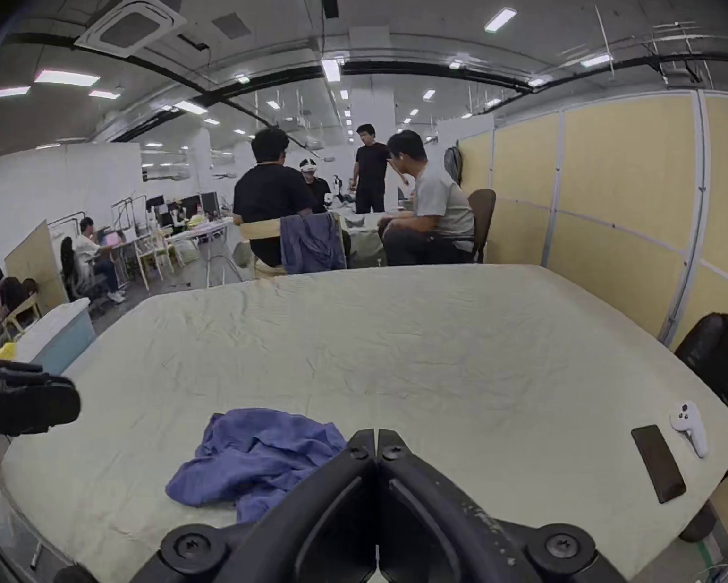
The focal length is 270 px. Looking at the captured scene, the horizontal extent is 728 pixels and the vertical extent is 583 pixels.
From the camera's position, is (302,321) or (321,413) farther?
(302,321)

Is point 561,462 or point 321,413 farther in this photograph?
point 321,413

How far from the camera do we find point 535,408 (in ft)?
1.245

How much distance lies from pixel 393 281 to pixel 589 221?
3.746ft

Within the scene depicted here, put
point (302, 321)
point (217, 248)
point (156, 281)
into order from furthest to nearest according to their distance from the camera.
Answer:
point (217, 248), point (156, 281), point (302, 321)

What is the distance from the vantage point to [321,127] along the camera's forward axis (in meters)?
6.876

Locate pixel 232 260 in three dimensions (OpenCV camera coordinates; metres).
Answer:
(-1.130, -0.286, 2.138)

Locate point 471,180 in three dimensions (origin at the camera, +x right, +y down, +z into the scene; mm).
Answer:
(1160, -1248, 2648)

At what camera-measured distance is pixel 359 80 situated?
5.297 meters

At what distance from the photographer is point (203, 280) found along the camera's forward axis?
3.015 metres

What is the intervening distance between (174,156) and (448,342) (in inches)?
349.33

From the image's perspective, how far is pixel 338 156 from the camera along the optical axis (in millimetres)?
6865

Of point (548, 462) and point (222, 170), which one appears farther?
point (222, 170)

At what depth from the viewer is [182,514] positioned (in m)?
0.236

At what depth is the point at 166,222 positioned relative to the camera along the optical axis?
5.120m

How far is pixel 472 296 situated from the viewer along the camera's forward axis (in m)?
0.824

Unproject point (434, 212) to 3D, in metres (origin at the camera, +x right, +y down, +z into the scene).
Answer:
(0.361, -0.417, 1.330)

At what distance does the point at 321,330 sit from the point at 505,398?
47.5cm

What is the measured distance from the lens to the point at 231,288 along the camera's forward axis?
106.6 cm

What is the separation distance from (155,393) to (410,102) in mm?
8662

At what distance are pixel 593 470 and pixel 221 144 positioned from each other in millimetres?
9255

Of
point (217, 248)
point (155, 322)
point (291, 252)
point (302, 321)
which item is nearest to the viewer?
point (302, 321)

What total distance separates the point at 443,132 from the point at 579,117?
253.0 cm
